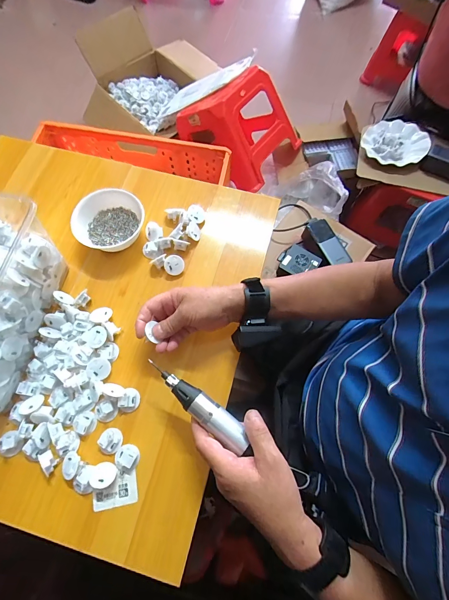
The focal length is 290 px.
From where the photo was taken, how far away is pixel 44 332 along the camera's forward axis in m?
0.448

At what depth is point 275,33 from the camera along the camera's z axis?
1312 millimetres

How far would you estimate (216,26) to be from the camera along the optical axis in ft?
4.546

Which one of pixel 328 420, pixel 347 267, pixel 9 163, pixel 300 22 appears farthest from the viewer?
pixel 300 22

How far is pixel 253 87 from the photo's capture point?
842 millimetres

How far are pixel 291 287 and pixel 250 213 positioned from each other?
251 mm

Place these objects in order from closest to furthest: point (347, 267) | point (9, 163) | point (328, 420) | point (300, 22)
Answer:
point (328, 420)
point (347, 267)
point (9, 163)
point (300, 22)

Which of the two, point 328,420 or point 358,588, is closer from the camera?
point 358,588

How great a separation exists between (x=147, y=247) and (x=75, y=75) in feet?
3.903

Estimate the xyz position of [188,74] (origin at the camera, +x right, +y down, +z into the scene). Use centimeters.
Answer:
(-13.2, -82.7, 108.5)

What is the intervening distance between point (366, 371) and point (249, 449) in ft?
0.535

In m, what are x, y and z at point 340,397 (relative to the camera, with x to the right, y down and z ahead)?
(0.144, 0.121, 0.368)

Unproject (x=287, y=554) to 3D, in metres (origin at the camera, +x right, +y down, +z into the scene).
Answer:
(0.060, 0.244, 0.283)

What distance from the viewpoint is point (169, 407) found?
17.08 inches

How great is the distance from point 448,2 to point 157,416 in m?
1.258

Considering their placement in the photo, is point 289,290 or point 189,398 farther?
point 289,290

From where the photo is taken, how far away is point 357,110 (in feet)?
4.009

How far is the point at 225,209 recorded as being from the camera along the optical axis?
23.83 inches

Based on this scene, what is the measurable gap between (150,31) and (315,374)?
5.348ft

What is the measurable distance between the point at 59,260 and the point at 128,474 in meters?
0.336

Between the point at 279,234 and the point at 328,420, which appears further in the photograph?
the point at 279,234

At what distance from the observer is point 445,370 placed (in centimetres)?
24.1

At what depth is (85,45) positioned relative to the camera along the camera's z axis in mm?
1009
